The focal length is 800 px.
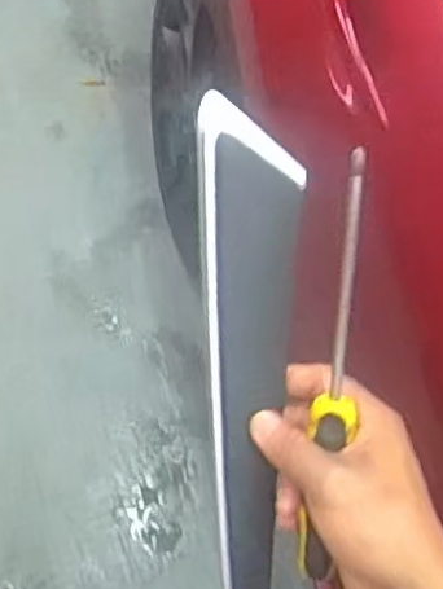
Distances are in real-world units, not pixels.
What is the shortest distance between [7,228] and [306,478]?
1.370 meters

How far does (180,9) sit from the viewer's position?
1.455 metres

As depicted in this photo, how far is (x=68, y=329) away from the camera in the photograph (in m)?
1.641

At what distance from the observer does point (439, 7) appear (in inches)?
28.96

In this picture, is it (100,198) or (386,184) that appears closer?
(386,184)

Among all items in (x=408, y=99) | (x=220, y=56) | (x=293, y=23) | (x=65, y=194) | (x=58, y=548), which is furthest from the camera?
(x=65, y=194)

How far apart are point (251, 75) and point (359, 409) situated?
2.195 feet

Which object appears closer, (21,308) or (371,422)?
(371,422)

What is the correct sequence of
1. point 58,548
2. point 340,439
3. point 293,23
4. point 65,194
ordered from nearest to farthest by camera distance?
point 340,439, point 293,23, point 58,548, point 65,194

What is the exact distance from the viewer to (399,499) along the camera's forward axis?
0.426 metres

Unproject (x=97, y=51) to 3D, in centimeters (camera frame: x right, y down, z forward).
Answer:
(-30.3, -59.9, 196.8)

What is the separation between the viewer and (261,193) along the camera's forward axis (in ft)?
1.483

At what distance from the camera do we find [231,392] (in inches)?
18.68

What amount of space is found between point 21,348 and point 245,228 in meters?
1.198

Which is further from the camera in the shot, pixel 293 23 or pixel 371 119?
pixel 293 23

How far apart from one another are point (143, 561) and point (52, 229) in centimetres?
71.5

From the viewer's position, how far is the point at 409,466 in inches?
17.68

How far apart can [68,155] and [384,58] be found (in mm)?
1176

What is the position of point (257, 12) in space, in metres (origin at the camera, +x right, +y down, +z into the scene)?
(0.045, -0.359, 1.002)

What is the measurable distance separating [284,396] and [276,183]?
128 millimetres

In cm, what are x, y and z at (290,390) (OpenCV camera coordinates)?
(4.2, 5.7, 48.5)

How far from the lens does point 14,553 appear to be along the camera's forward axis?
1.410m

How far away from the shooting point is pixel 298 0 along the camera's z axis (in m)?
0.911
